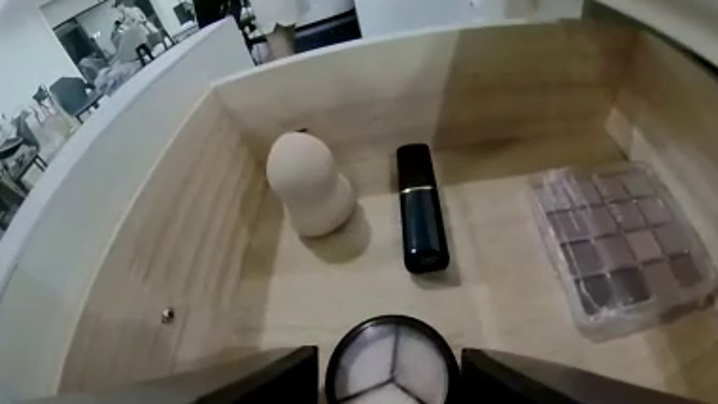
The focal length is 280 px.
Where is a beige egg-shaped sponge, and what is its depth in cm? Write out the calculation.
Position in the image: (310, 184)
Endpoints: (282, 134), (336, 229)
Span in pixels = sqrt((336 - 282)^2 + (229 - 134)^2) = 109 px
Real span: about 5.7 cm
Distance = focal length * real span / span in pixels = 280 * 5.7 / 109 = 14.6 cm
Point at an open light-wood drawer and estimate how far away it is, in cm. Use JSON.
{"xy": [167, 263], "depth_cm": 10.3}
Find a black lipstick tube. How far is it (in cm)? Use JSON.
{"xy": [424, 210], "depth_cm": 13.6}
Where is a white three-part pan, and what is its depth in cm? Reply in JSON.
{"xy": [392, 391], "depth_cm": 9.5}
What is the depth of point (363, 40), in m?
0.135
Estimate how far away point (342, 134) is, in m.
0.174
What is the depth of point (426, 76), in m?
0.146
